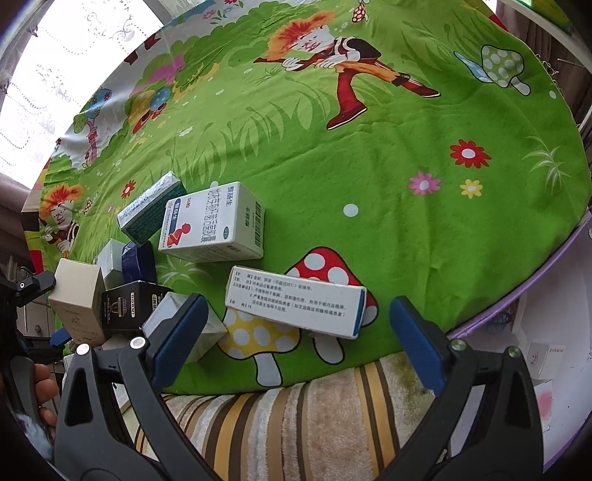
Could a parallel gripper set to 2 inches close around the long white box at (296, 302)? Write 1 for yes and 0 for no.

1

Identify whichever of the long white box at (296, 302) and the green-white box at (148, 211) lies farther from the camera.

the green-white box

